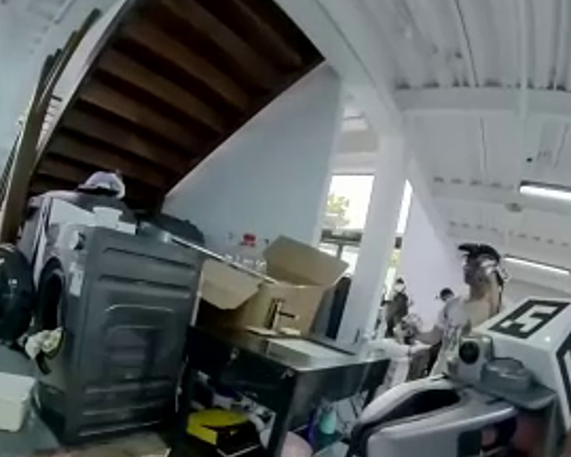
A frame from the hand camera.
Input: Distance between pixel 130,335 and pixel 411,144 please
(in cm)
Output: 316.0 cm
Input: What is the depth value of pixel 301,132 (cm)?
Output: 250.3 cm
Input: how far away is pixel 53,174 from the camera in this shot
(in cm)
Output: 233.4 cm
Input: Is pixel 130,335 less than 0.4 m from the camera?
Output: no
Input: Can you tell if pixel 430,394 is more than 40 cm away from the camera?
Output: no
